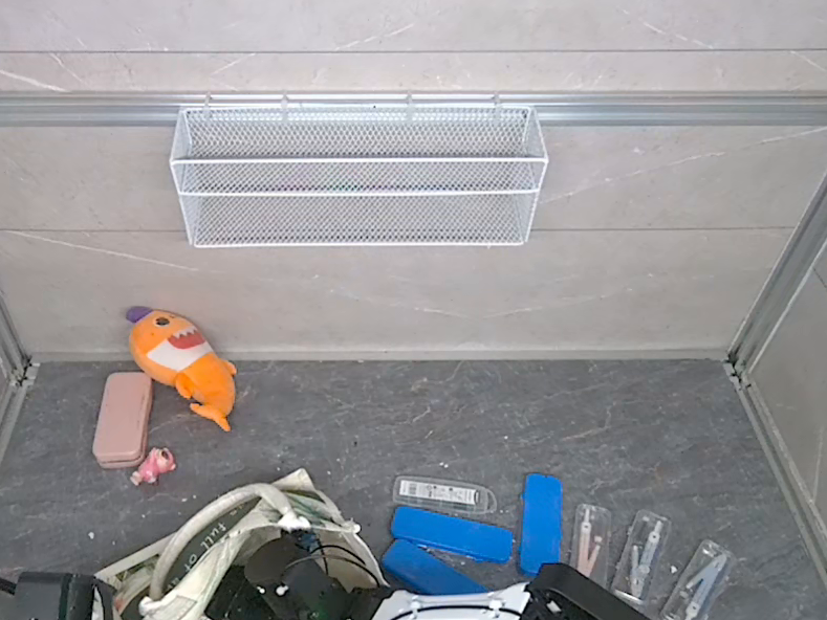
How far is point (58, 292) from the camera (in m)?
1.170
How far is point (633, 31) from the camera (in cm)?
87.5
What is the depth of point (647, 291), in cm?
117.8
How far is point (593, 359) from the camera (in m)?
1.236
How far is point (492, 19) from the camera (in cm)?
86.8
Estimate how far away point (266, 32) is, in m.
0.880
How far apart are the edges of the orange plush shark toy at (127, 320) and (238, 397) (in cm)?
21.2
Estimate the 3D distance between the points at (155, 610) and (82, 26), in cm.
65.9
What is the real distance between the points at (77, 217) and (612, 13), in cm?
72.9
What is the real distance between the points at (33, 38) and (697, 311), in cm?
100.5
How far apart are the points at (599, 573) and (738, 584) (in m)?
0.180
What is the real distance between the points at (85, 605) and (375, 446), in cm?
57.6
